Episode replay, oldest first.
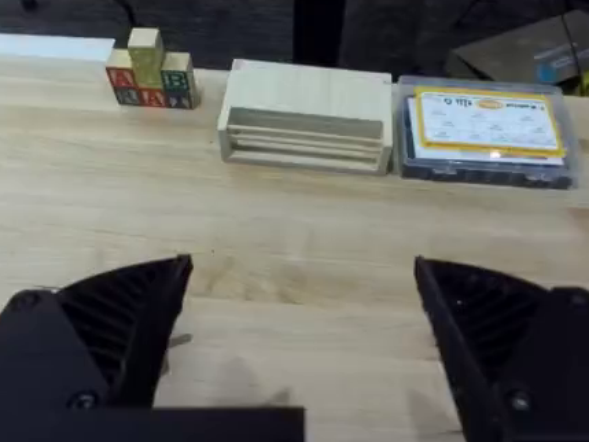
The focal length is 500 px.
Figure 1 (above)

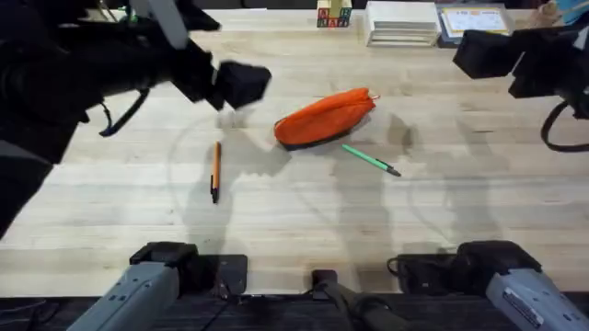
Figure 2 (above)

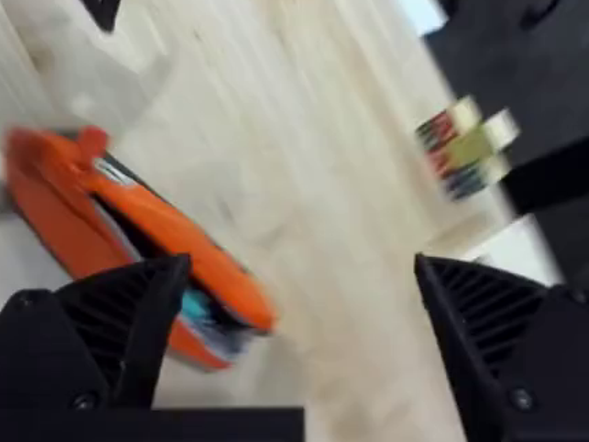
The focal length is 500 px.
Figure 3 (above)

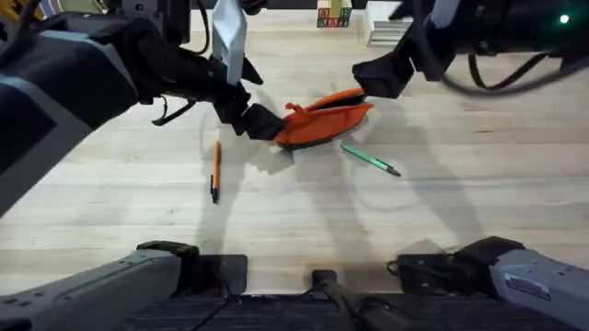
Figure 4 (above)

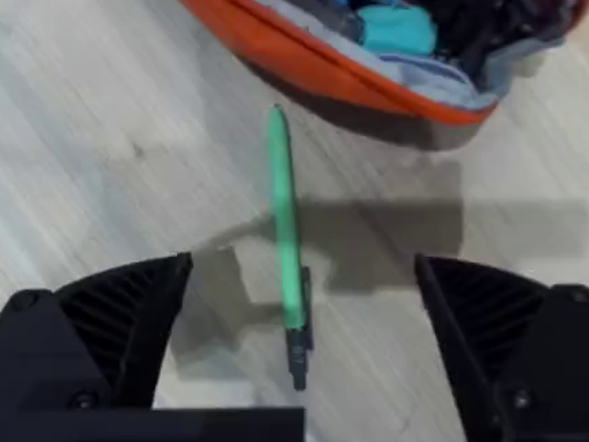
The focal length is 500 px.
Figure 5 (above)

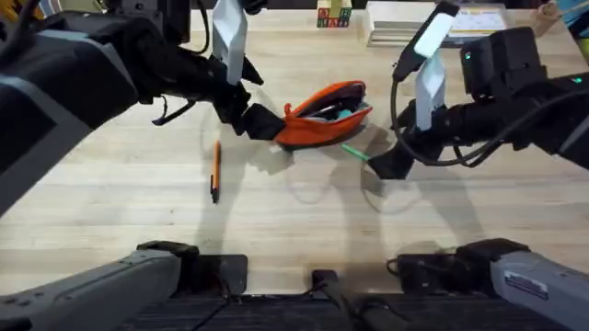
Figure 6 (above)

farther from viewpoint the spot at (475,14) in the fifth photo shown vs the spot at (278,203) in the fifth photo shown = the spot at (278,203) in the fifth photo shown
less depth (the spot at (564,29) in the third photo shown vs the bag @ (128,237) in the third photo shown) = the bag @ (128,237) in the third photo shown
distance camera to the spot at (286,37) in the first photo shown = 214.7 cm
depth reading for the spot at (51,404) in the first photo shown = 10.8 cm
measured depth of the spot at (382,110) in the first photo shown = 55.2 cm
